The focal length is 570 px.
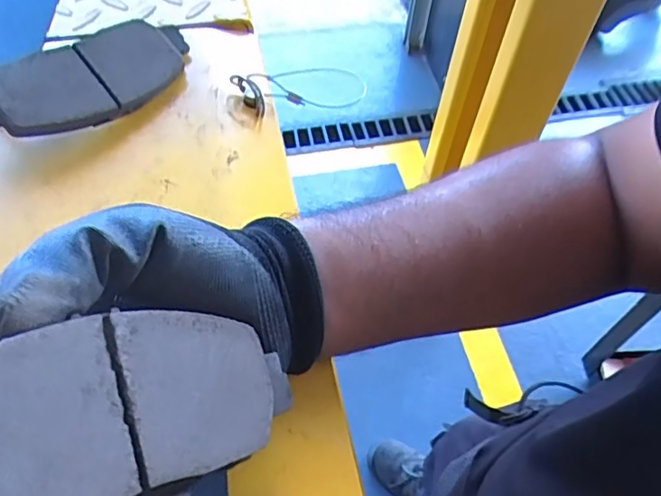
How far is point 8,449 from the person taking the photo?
143 mm

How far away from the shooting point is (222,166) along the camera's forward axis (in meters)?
0.348

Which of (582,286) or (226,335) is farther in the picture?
(582,286)

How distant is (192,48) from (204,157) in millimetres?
114

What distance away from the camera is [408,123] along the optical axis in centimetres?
222.8

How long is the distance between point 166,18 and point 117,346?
333 millimetres

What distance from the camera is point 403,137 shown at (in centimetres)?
218.9

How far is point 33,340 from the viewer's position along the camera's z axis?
157mm

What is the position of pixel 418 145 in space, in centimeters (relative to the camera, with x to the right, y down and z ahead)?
(33.0, -38.7, 215.0)

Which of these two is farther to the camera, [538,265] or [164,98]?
[164,98]

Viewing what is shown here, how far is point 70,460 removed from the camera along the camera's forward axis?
0.153 meters

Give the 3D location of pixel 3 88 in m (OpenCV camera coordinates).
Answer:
(-0.194, -0.095, 0.332)

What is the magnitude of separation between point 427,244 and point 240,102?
18.0 cm

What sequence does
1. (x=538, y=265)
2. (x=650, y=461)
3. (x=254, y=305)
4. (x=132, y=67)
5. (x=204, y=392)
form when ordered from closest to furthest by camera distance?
(x=204, y=392)
(x=254, y=305)
(x=650, y=461)
(x=538, y=265)
(x=132, y=67)

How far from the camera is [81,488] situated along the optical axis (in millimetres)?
153

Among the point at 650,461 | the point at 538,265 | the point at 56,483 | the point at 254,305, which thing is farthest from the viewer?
the point at 538,265

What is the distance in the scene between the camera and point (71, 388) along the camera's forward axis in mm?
159

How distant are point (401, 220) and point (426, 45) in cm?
251.0

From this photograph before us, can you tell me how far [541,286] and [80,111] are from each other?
0.287 meters

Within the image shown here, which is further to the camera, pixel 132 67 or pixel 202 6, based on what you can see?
pixel 202 6

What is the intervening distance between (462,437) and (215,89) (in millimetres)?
561

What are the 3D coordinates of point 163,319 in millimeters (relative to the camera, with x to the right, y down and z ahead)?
(-55, 24, 190)

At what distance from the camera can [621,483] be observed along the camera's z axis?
0.939 feet
